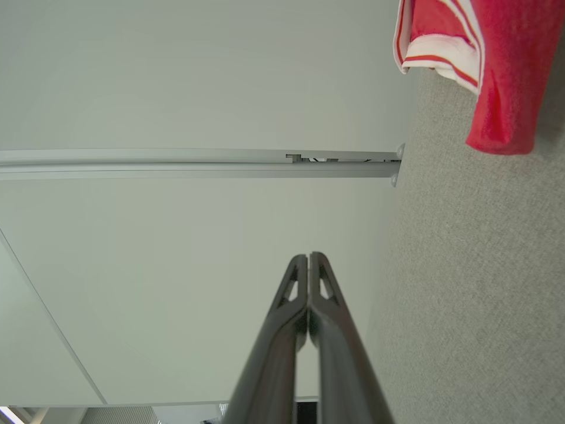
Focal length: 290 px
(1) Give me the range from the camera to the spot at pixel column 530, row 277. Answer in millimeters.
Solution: 157mm.
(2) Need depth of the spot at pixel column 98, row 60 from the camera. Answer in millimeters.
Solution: 522mm.
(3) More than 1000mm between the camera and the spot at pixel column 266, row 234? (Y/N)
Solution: N.
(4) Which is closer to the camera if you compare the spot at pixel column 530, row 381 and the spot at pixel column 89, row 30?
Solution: The spot at pixel column 530, row 381.
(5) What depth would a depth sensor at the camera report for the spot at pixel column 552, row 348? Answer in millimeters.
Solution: 135mm.
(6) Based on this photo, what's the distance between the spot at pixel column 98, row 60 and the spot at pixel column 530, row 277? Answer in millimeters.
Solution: 650mm.
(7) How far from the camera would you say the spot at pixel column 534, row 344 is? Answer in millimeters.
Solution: 147mm.
